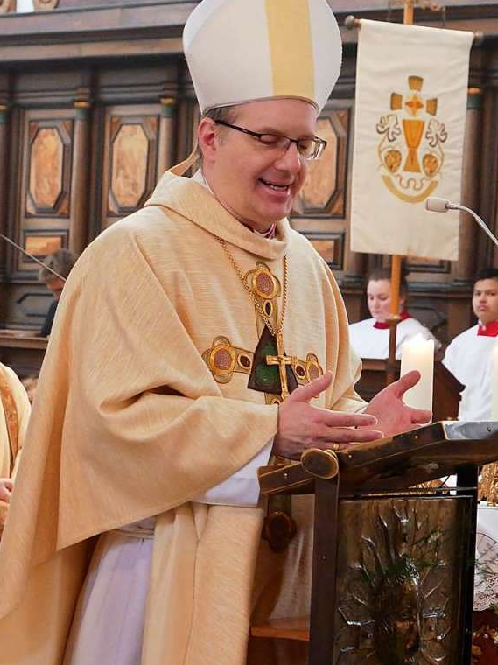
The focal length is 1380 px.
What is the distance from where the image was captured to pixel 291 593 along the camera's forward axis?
2.66 meters

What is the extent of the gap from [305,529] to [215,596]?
0.89ft

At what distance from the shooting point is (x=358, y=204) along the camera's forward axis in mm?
6720

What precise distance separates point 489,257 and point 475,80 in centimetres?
125

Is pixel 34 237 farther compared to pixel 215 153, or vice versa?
pixel 34 237

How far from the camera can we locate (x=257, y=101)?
2.77 metres

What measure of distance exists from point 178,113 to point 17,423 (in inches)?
201

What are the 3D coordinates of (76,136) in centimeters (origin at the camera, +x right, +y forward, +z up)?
(-142, 1131, 161)

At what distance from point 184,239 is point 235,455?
1.75ft

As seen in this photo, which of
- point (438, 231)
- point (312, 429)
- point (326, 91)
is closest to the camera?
point (312, 429)

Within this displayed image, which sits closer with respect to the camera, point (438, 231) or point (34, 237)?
point (438, 231)

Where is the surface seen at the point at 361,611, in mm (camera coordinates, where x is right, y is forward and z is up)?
(188, 2293, -463)

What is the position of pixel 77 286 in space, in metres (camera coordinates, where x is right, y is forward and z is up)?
(-0.35, 2.79, 0.09)

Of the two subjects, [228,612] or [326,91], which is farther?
[326,91]

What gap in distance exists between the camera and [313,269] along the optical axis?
3.11m

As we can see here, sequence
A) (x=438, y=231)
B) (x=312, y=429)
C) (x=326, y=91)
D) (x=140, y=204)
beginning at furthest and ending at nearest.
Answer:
(x=140, y=204) → (x=438, y=231) → (x=326, y=91) → (x=312, y=429)

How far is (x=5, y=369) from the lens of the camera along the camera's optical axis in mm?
6469

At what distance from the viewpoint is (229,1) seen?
2.91 m

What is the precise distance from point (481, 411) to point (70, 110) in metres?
4.73

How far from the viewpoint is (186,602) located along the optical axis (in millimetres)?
2574

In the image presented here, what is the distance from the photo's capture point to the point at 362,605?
230 cm

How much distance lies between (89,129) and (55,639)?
29.1 feet

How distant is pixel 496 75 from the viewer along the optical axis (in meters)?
9.70
